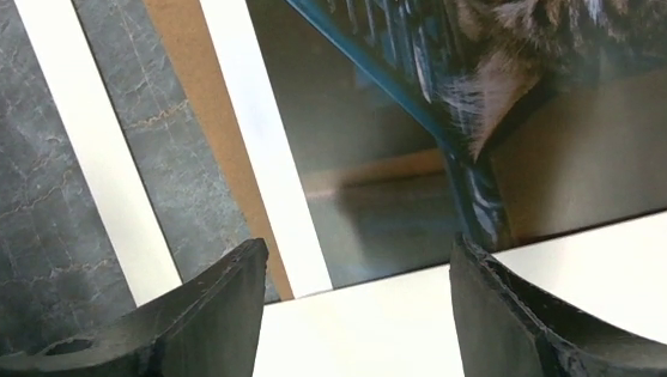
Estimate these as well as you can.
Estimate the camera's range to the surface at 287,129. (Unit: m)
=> 0.185
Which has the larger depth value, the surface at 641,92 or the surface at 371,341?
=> surface at 371,341
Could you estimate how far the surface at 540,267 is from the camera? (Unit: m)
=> 0.170
